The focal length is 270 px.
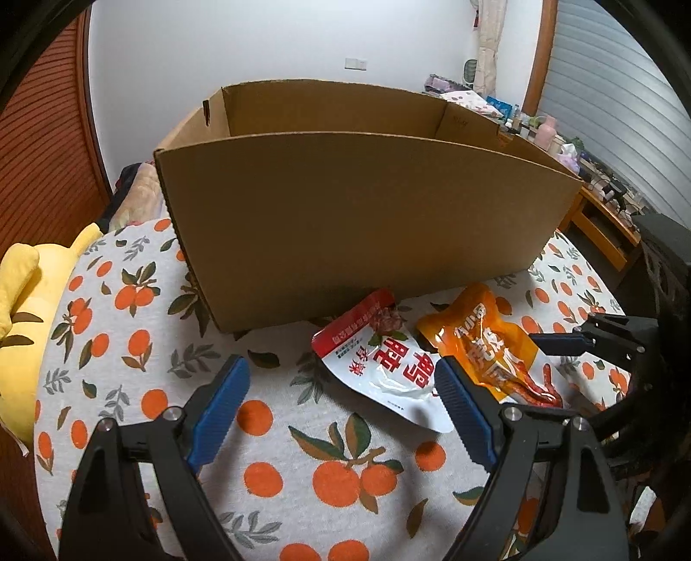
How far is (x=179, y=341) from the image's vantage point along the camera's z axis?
15.0 cm

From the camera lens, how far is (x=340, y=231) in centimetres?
12.2

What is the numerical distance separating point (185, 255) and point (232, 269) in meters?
0.024

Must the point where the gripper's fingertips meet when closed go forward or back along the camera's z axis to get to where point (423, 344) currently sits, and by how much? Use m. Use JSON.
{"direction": "forward", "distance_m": 0.039}

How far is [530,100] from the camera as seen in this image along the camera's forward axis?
44.74 inches

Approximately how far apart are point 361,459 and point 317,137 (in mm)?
149

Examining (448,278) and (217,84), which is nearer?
(448,278)

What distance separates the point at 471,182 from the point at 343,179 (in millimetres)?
70

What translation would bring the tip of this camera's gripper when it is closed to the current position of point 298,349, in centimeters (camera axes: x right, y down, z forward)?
(-2.7, 0.4, 2.9)

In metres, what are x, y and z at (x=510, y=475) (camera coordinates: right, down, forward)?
(0.042, 0.047, 0.044)

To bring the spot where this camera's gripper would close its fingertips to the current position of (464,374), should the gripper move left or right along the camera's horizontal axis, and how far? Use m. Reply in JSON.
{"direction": "right", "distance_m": 0.048}

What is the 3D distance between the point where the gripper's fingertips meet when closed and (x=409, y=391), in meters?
0.044

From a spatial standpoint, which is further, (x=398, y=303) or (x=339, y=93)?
(x=339, y=93)

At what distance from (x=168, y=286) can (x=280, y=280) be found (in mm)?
114

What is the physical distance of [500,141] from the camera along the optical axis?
0.232 meters

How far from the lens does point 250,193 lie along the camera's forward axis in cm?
9.2

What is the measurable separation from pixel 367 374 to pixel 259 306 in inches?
2.86

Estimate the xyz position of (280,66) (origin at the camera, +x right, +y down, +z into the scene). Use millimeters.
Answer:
(-421, -1476, 1286)

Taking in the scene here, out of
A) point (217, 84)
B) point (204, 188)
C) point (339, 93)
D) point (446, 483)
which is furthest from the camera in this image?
point (217, 84)

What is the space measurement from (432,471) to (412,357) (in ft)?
0.232

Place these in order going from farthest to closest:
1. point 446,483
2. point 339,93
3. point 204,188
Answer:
point 339,93
point 446,483
point 204,188

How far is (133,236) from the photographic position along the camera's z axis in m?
0.212

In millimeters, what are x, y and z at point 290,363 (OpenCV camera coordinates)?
(-32, 46, 153)

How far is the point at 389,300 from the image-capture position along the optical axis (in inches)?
6.73

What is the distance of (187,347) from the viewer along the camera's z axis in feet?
0.487

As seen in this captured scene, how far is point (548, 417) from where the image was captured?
0.062m

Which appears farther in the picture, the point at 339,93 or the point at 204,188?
the point at 339,93
